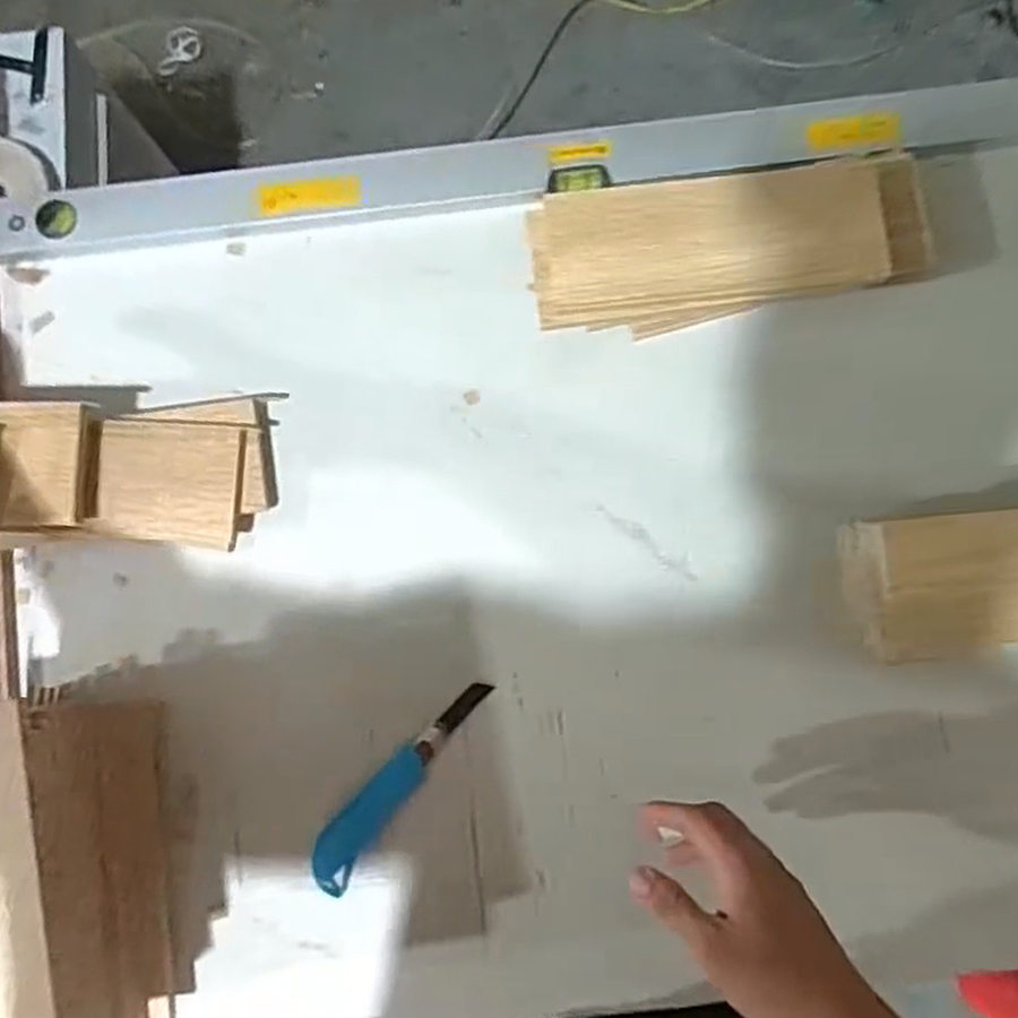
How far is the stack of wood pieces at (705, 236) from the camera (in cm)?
62.4
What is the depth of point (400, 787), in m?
0.64
